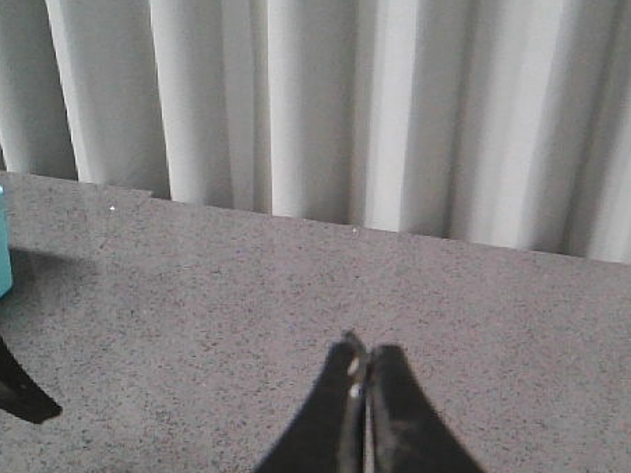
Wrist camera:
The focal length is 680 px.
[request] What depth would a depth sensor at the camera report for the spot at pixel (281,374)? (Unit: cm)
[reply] 56.2
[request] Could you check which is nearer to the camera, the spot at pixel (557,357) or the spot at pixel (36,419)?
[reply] spot at pixel (36,419)
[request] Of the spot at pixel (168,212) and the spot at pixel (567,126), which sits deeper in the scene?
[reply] spot at pixel (168,212)
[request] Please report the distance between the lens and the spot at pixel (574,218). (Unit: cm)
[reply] 71.0
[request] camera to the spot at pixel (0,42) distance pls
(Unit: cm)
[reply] 76.5
